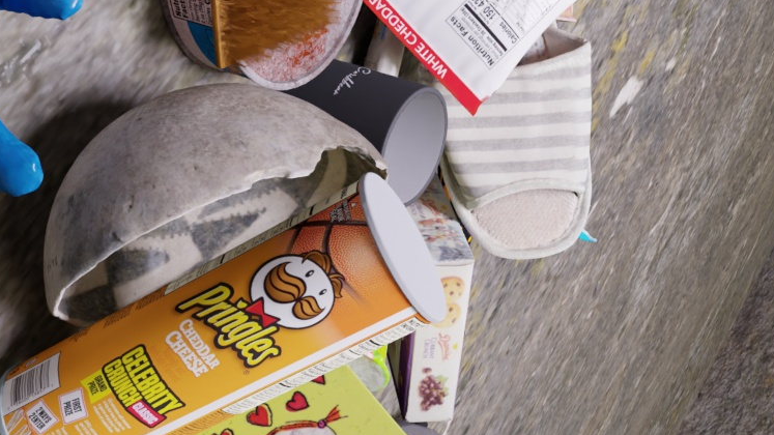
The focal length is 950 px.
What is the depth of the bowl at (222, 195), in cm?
48.0
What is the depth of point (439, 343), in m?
0.705
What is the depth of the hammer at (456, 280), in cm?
85.1
